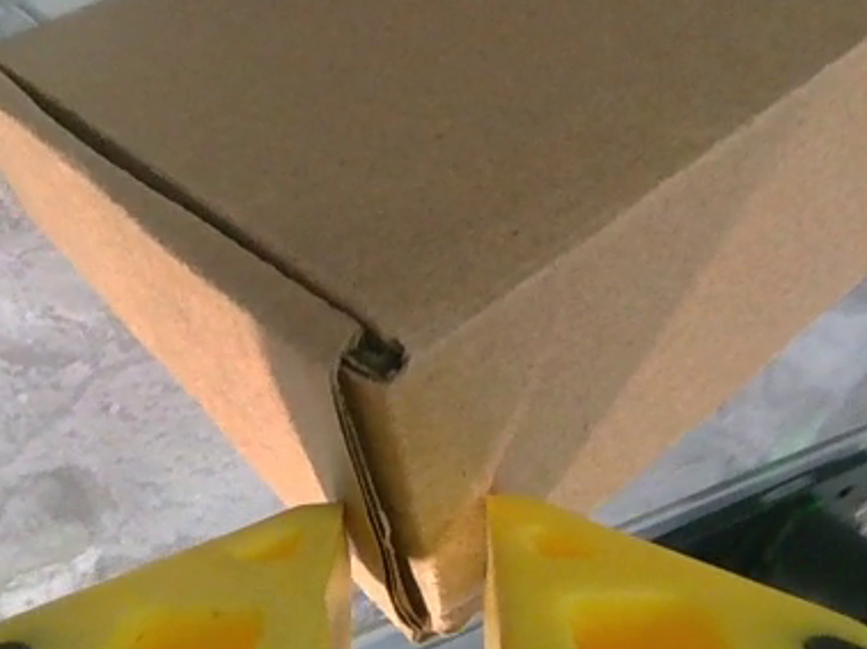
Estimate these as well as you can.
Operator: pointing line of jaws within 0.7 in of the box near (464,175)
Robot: no
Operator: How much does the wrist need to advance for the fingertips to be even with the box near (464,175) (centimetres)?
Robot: ~2.0 cm
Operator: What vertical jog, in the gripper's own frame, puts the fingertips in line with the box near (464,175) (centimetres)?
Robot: up: 3.4 cm
